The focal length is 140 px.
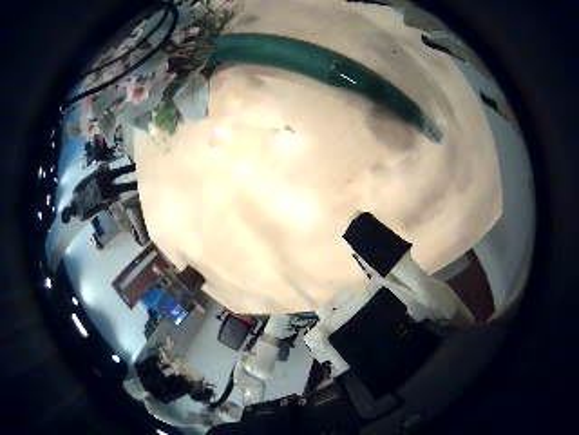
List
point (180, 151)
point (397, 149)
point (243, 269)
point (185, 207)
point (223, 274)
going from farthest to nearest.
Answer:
point (223, 274) > point (243, 269) > point (185, 207) > point (180, 151) > point (397, 149)

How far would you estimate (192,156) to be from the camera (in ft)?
0.661

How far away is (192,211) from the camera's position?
28.3cm

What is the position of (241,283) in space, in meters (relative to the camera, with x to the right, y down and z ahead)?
(-0.140, 0.224, 0.401)

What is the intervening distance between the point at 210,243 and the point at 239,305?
449mm

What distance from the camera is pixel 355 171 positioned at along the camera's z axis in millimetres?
140

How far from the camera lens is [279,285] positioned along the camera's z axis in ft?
1.062

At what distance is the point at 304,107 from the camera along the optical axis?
0.397 feet

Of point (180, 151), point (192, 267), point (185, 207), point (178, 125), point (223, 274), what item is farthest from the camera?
point (192, 267)

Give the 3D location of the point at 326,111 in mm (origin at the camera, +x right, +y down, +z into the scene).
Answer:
(43, -106, 117)

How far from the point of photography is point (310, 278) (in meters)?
0.266

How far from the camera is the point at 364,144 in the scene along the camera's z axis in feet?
0.398

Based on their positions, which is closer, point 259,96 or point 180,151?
point 259,96

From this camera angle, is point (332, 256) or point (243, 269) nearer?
point (332, 256)

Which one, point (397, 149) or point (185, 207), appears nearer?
point (397, 149)

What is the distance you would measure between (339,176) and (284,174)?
2.63 inches

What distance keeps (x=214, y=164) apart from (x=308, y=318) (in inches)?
27.56

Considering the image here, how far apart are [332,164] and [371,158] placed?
4.5cm

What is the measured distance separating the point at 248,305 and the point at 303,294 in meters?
0.350

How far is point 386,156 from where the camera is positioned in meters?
0.119

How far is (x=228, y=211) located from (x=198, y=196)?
0.082 m

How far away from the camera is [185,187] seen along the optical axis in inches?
9.86

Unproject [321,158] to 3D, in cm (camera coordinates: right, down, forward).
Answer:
(4.1, -6.3, 14.6)
